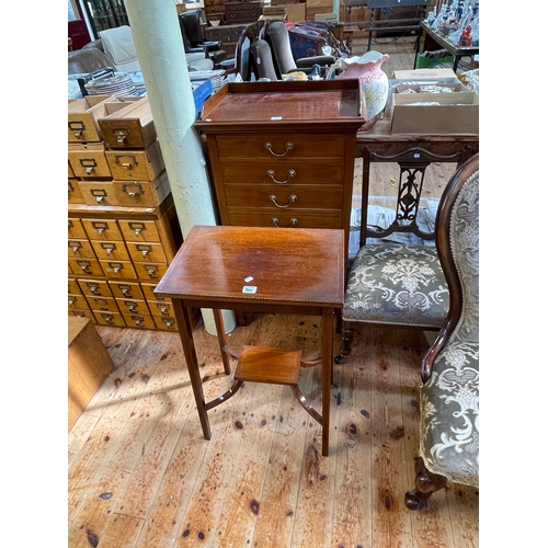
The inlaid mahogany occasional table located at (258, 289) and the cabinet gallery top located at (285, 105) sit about 80.7 cm from each other.
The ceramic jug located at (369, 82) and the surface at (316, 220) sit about 58.2 cm from each other.
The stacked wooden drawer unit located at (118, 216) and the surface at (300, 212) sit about 72.2 cm from each other.
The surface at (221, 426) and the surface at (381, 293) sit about 78.6 cm from each other.
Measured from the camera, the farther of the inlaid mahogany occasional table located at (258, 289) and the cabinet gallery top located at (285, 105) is the cabinet gallery top.
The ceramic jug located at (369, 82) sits 181.5 cm from the camera.
